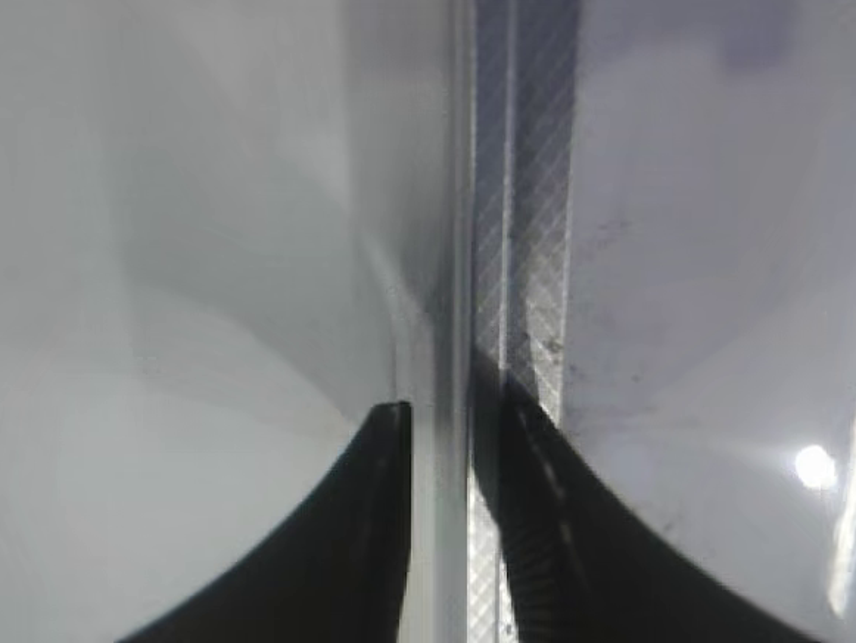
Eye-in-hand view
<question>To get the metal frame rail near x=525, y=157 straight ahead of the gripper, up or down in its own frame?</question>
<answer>up</answer>
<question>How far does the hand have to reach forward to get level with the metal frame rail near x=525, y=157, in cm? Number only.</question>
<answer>1.2</answer>
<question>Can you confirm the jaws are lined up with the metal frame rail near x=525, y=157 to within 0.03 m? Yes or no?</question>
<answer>No</answer>
